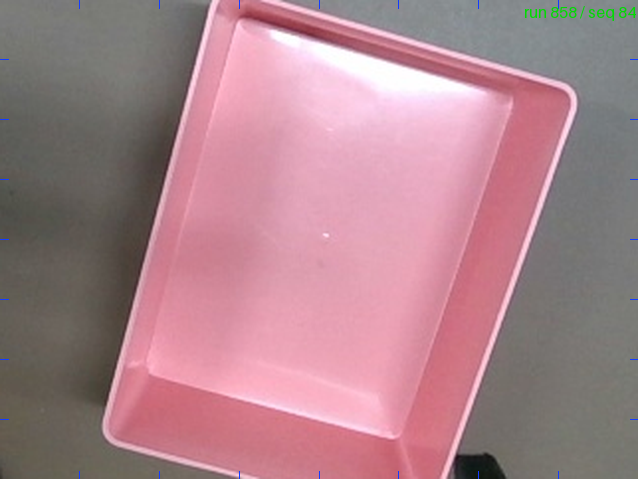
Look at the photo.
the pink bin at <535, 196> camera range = 50 cm
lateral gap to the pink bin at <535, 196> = 18 cm to the right
